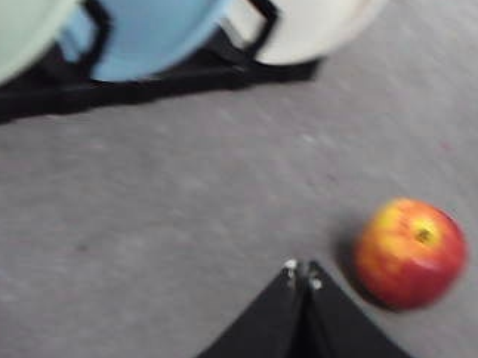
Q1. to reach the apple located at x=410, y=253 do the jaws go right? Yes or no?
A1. yes

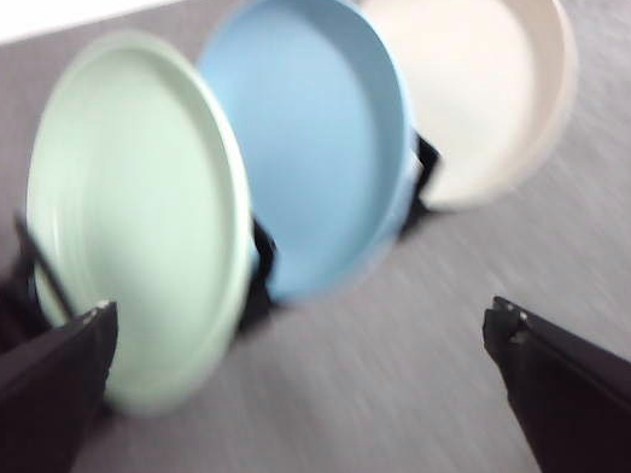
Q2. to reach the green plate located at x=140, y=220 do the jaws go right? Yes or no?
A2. no

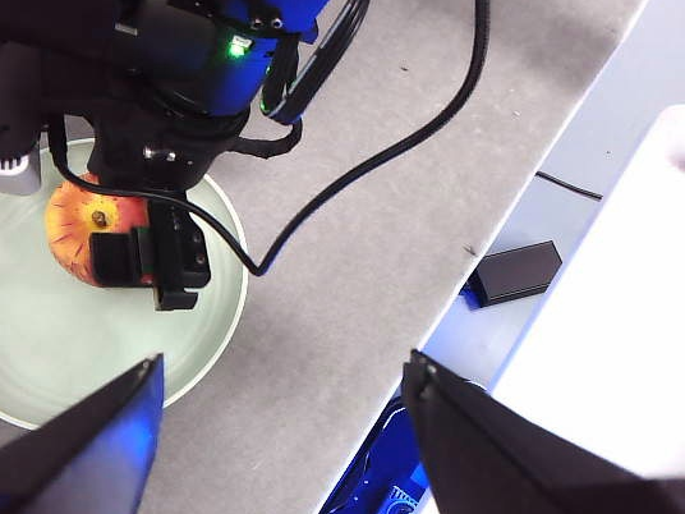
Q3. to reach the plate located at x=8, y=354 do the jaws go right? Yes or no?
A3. no

